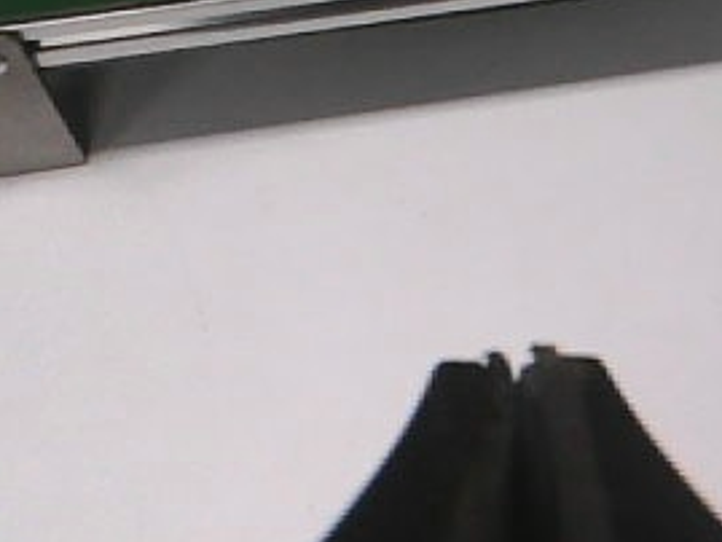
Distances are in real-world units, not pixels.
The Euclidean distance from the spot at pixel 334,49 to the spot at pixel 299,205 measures 52 millimeters.
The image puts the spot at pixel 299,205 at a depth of 377 millimeters.
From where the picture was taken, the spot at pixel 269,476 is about 350 millimeters away.
